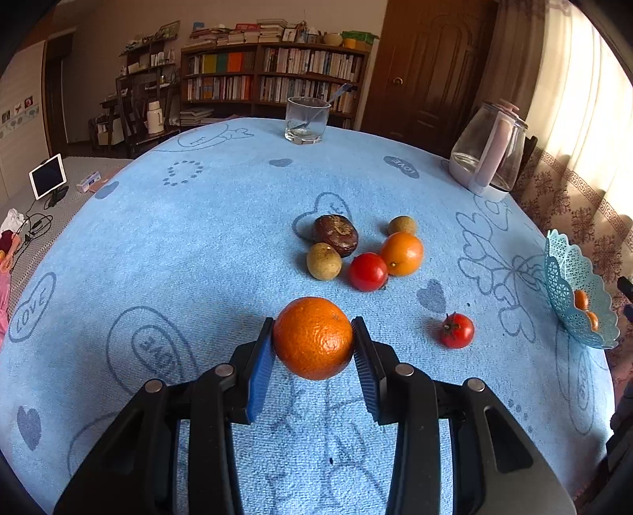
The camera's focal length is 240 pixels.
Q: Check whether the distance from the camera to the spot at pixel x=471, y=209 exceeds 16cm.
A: yes
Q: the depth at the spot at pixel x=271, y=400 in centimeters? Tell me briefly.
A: The spot at pixel x=271, y=400 is at a depth of 11.8cm.
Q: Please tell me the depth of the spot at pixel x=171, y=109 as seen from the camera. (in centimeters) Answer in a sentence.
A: The spot at pixel x=171, y=109 has a depth from the camera of 169.2cm.
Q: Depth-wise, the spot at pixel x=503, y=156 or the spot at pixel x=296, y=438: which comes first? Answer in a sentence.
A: Looking at the spot at pixel x=503, y=156 and the spot at pixel x=296, y=438, the camera sits closer to the spot at pixel x=296, y=438.
